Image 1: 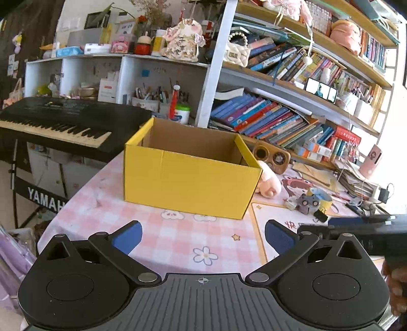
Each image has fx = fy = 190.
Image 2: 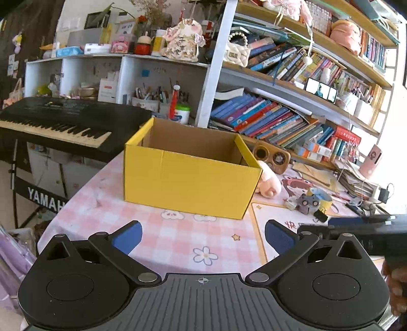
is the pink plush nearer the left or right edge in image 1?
right

